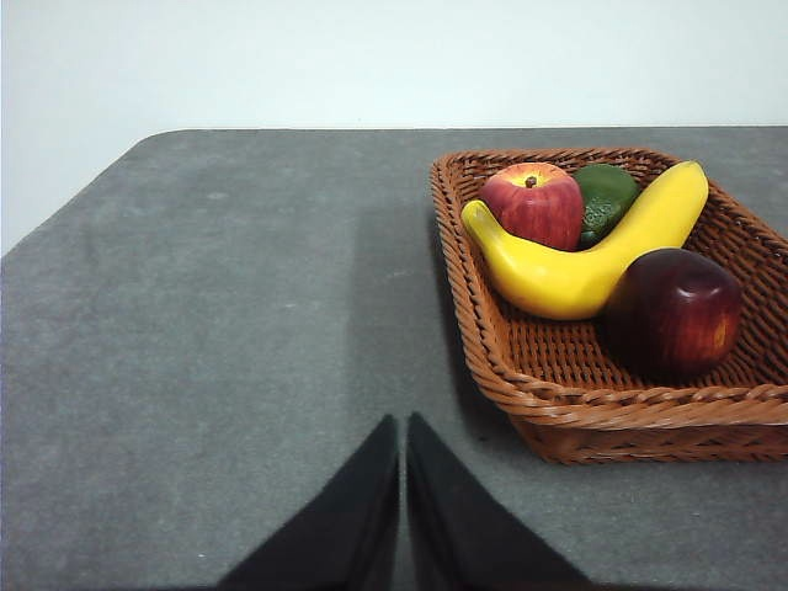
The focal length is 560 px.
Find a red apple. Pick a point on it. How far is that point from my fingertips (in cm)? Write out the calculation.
Where the fingertips would meet: pixel (407, 430), depth ≈ 12.3 cm
Red apple: pixel (534, 200), depth ≈ 33.8 cm
Forward = object depth - fingertip depth = 33.8 - 12.3 = 21.5 cm
Right of the fingertips ≈ 7.8 cm
Down from the fingertips ≈ -8.8 cm
Total distance = √(forward² + right² + down²) = √(21.5² + 7.8² + (-8.8)²) = 24.5 cm
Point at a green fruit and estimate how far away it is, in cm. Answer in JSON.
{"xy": [608, 187], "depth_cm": 38.5}
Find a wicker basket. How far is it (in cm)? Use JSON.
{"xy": [573, 403], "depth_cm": 21.0}
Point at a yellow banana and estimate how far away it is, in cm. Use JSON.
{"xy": [554, 283], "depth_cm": 30.7}
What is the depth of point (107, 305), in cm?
36.2
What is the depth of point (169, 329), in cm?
34.2
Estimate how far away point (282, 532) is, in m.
0.08
